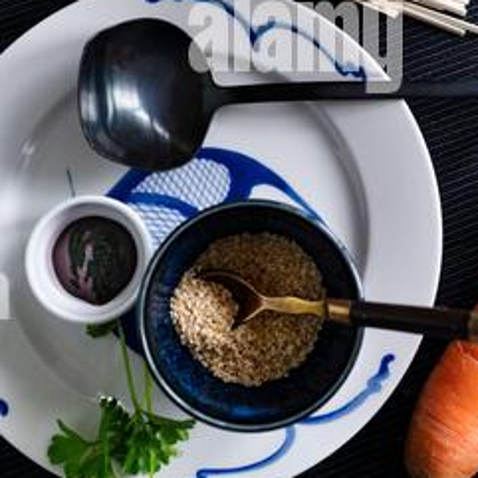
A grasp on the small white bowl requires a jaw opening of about 6.0 cm.
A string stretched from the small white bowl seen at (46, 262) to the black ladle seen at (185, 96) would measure 10.2 cm.
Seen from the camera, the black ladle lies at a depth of 90.3 cm.
